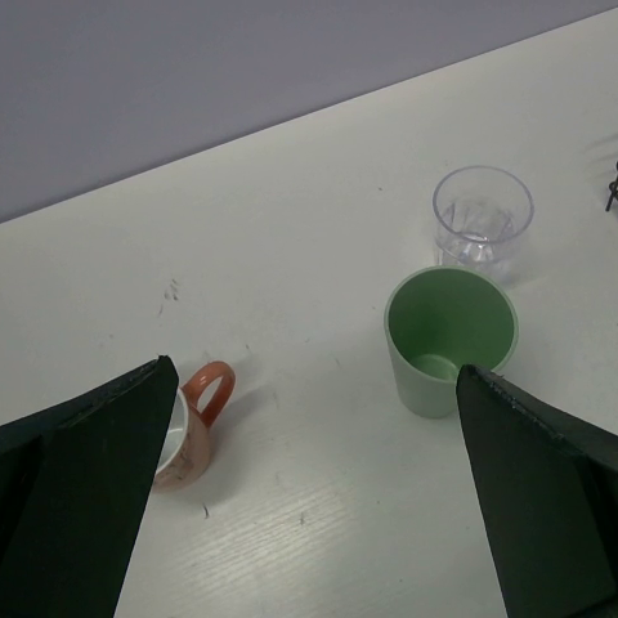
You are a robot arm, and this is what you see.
**If a line-scan sensor read this frame column by column starting from the right edge, which would it capture first, the pinkish mug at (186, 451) or the green tumbler?
A: the green tumbler
B: the pinkish mug**
A

**If the robot was trying to centre the pinkish mug, did its aim overshoot to the left?
A: no
B: yes**
A

**Does dragging the green tumbler leftward take it away from the middle of the image?
A: yes
B: no**
B

